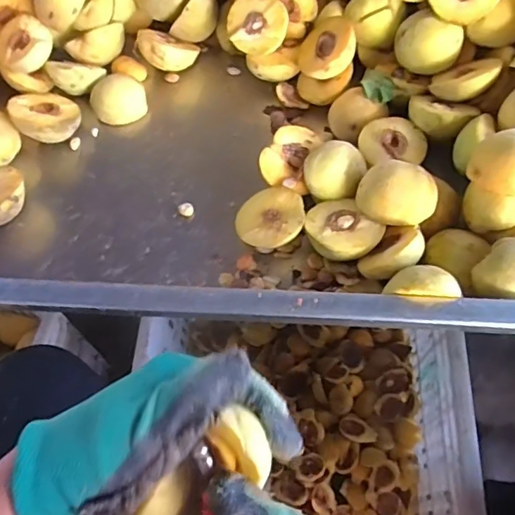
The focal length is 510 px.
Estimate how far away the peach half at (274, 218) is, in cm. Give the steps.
Edge pixels: (235, 218), (305, 218)
Physical size: about 6.6 cm
Apparent size = 305 - 235 = 70 px
Distance from the camera = focal length * physical size / apparent size = 510 * 6.6 / 70 = 48.1 cm
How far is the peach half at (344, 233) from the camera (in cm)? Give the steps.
Edge pixels: (304, 228), (385, 228)
Physical size: about 7.3 cm
Apparent size = 385 - 304 = 81 px
Distance from the camera = focal length * physical size / apparent size = 510 * 7.3 / 81 = 46.0 cm
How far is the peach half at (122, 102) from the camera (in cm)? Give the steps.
Edge pixels: (89, 99), (147, 99)
Physical size: about 6.5 cm
Apparent size = 147 - 89 = 58 px
Distance from the camera = focal length * physical size / apparent size = 510 * 6.5 / 58 = 57.2 cm
